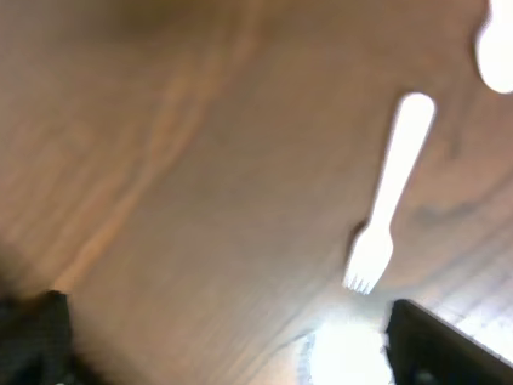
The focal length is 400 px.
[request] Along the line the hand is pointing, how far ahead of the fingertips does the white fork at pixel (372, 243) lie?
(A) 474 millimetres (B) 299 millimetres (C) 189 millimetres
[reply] (C)
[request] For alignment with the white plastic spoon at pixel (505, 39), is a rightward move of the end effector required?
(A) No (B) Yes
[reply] (B)
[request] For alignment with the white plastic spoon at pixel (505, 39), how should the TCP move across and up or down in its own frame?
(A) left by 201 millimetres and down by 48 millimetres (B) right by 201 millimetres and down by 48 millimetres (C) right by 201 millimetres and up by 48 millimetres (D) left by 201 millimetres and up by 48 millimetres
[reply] (C)
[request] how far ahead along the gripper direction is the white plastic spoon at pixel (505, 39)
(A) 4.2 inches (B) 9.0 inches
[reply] (B)
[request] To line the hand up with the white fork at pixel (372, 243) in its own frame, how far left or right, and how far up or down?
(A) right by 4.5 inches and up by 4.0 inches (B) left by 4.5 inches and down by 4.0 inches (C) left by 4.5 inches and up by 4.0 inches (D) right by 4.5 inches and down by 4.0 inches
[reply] (D)
